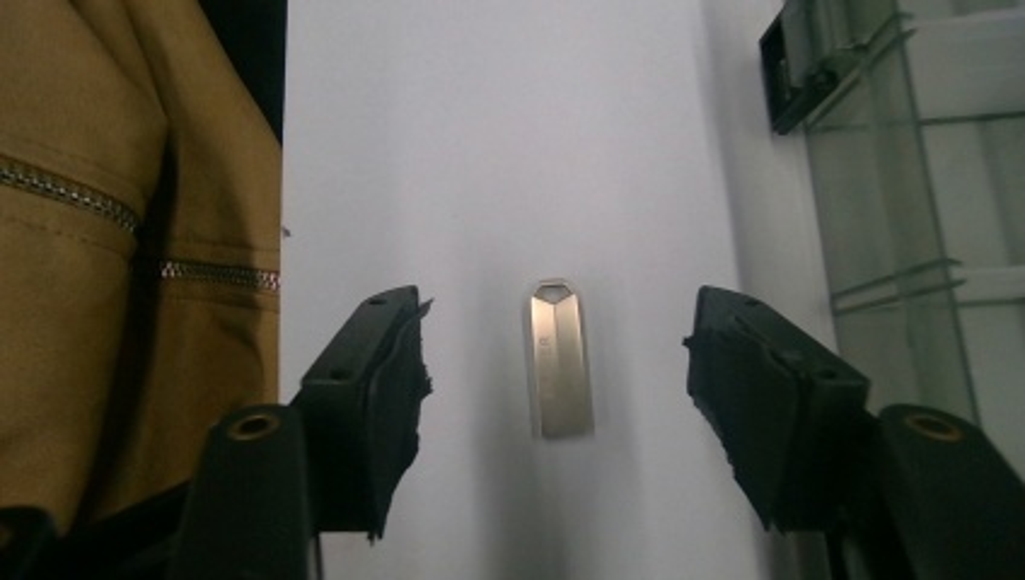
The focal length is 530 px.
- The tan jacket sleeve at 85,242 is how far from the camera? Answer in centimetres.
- 14 cm
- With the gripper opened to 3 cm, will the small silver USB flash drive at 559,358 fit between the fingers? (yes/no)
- Yes
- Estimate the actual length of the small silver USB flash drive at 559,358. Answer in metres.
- 0.04 m
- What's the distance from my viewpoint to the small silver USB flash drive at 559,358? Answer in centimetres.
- 13 cm
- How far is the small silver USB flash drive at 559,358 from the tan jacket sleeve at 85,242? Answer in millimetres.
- 131 mm
